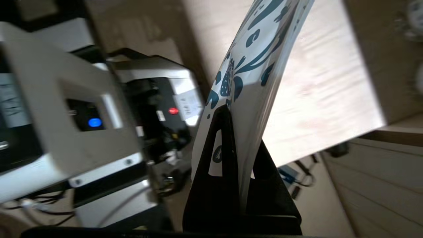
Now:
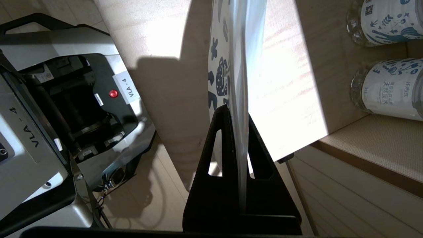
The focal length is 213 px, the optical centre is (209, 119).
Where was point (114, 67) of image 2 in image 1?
[175, 89]
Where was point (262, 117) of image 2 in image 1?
[317, 103]
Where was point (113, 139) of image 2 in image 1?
[166, 154]
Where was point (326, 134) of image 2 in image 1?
[383, 124]
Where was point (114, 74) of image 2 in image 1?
[174, 94]
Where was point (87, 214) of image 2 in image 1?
[154, 192]
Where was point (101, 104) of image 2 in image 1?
[161, 120]
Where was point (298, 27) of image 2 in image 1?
[347, 27]
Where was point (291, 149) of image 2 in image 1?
[347, 136]
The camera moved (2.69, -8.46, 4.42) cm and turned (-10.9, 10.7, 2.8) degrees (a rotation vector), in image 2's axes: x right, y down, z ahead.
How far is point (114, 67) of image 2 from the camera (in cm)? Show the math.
Same point in image 1: (175, 89)
Lens distortion: small
Without the rotation = (175, 89) rotated by (10.9, -10.7, -2.8) degrees = (127, 46)
Disparity in y = 46 − 67 = -21 px
Pixels from centre = 46 − 119 = -73 px
Depth = (focal length × move down − pixels from centre × move ahead) / disparity = (213 × (-8.46) − (-73) × 4.42) / (-21) = (-1801.98 − (-322.66)) / (-21) = -1479.32 / (-21) = 70.4 cm
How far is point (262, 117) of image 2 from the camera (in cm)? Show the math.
Same point in image 1: (317, 103)
Lens distortion: small
Without the rotation = (317, 103) rotated by (10.9, -10.7, -2.8) degrees = (272, 60)
Disparity in y = 60 − 117 = -57 px
Pixels from centre = 60 − 119 = -59 px
Depth = (focal length × move down − pixels from centre × move ahead) / disparity = (213 × (-8.46) − (-59) × 4.42) / (-57) = (-1801.98 − (-260.78)) / (-57) = -1541.2 / (-57) = 27.0 cm
